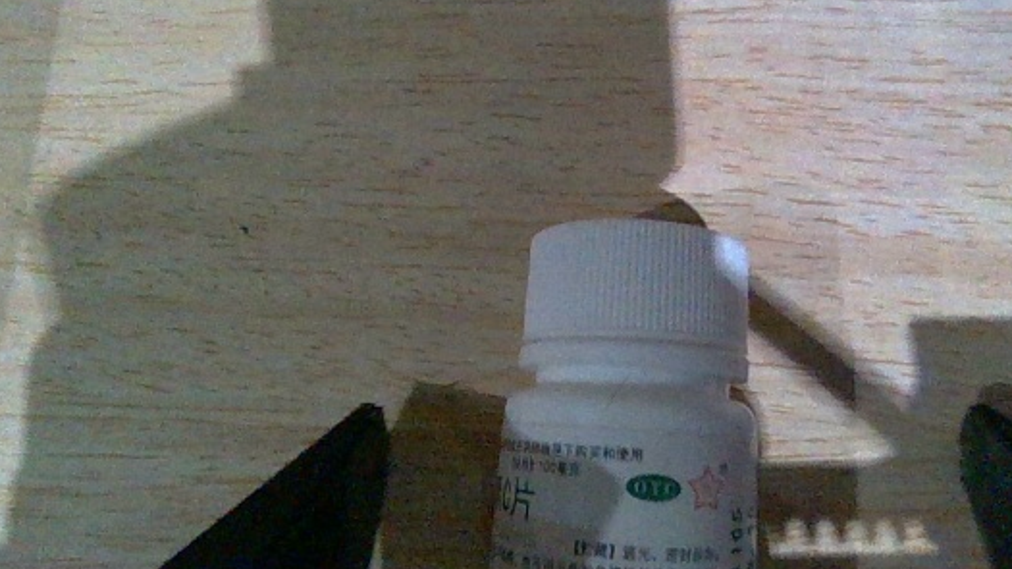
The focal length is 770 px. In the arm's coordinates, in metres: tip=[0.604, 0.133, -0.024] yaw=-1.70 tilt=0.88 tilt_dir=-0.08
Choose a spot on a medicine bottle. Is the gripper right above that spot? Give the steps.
Medicine bottle: pixel (627, 465)
Going straight down, the gripper lands at: (668, 434)
Error right in the image ≈ -0.005 m
Error up in the image ≈ -0.006 m
Image right, in the arm's axes = (cos(yaw), sin(yaw)) = (cos(-1.70), sin(-1.70)) = (-0.129, -0.992)
Image up, in the arm's axes = (-sin(yaw), cos(yaw)) = (0.992, -0.129)
Move = error right × image right + error up × image up = -0.005 × (-0.129, -0.992) + (-0.006) × (0.992, -0.129) = (-0.005, 0.006) m
Target = tip + move = (0.604, 0.133) + (-0.005, 0.006) = (0.599, 0.139) m
Distance to move = √((-0.005)² + 0.006²) = 0.008 m
Lined up (within 0.02 m)? 0.008 < 0.02, so yes
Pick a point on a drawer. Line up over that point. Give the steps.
Drawer: pixel (914, 80)
Going straight down, the gripper lands at: (668, 434)
Error right in the image ≈ 0.035 m
Error up in the image ≈ 0.050 m
Image right, in the arm's axes = (cos(yaw), sin(yaw)) = (cos(-1.70), sin(-1.70)) = (-0.129, -0.992)
Image up, in the arm's axes = (-sin(yaw), cos(yaw)) = (0.992, -0.129)
Move = error right × image right + error up × image up = 0.035 × (-0.129, -0.992) + 0.050 × (0.992, -0.129) = (0.045, -0.041) m
Target = tip + move = (0.604, 0.133) + (0.045, -0.041) = (0.649, 0.092) m
Distance to move = √(0.045² + (-0.041)²) = 0.061 m
Lined up before the move (within 0.02 m)? 0.061 ≥ 0.02, so no
